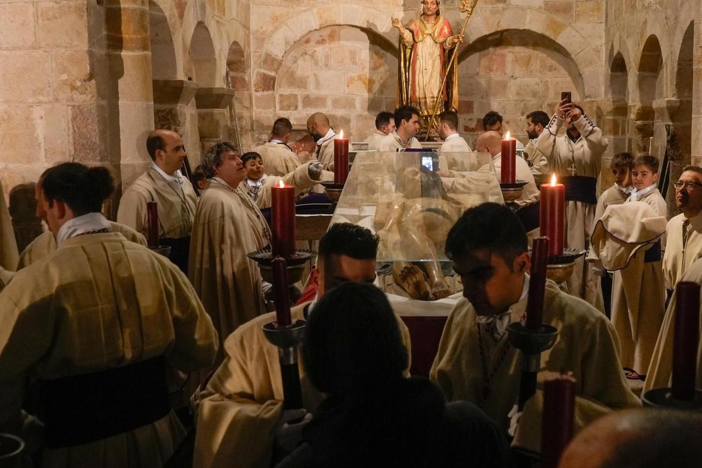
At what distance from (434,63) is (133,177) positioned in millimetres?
6331

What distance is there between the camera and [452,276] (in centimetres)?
395

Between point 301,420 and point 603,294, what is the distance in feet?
19.4

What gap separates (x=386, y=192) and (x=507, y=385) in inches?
85.9

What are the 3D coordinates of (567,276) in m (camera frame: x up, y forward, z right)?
(-0.13, 2.70, 0.69)

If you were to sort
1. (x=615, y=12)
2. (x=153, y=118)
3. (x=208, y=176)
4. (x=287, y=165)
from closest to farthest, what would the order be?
(x=208, y=176), (x=153, y=118), (x=287, y=165), (x=615, y=12)

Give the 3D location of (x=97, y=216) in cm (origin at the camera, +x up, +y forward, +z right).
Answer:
(7, 330, -95)

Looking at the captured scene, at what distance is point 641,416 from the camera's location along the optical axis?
97 centimetres

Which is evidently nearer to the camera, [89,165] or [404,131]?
[89,165]

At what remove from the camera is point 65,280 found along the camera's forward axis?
2.94 m

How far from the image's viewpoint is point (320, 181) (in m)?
5.06

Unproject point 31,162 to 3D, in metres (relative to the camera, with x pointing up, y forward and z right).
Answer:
(0.51, 6.40, -2.30)

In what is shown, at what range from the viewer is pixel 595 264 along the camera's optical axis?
6.50 m

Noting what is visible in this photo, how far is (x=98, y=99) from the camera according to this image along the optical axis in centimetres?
646

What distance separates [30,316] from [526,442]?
1796mm

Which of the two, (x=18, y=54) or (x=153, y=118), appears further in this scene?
(x=153, y=118)

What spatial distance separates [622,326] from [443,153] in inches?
84.5

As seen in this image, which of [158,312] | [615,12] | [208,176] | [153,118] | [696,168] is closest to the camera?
[158,312]

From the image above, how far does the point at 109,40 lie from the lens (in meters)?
6.97

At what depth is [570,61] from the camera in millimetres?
13225

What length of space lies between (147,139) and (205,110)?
201 inches

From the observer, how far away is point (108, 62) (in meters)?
6.87

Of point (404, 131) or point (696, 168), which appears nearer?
point (696, 168)
